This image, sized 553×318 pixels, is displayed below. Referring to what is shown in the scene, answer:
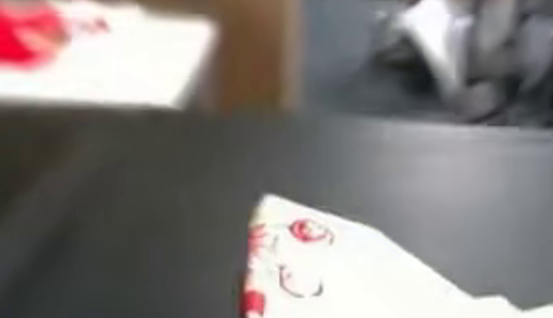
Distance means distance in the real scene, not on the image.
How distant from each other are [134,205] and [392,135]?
254 mm

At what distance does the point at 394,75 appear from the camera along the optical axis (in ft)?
12.09

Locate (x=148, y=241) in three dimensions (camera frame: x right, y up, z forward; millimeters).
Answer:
(-83, -53, 418)

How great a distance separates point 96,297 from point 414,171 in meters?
0.28

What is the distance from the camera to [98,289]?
36.7 centimetres

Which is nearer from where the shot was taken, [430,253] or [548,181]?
[430,253]

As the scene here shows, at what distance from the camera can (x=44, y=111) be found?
628mm

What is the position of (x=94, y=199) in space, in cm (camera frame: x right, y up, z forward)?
(-13.2, -2.9, 46.7)

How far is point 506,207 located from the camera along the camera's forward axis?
48.6cm

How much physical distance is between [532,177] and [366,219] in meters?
0.16

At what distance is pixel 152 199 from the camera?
0.47 metres

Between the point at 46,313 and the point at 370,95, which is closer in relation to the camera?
the point at 46,313

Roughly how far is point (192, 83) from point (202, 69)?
0.08 m

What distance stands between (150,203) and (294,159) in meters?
0.14

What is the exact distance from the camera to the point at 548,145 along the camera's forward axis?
1.959 ft

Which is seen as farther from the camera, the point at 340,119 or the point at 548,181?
the point at 340,119

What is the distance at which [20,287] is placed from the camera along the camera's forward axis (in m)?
0.36

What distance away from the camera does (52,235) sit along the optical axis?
0.42 meters

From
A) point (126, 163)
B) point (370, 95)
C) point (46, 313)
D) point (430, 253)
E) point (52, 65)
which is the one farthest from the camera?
point (370, 95)

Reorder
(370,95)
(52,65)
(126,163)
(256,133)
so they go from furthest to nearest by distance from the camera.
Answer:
(370,95), (52,65), (256,133), (126,163)

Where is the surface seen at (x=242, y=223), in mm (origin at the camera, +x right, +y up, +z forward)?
(-24, -44, 445)

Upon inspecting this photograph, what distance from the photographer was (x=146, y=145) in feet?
1.85

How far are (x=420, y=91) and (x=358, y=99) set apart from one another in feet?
1.19
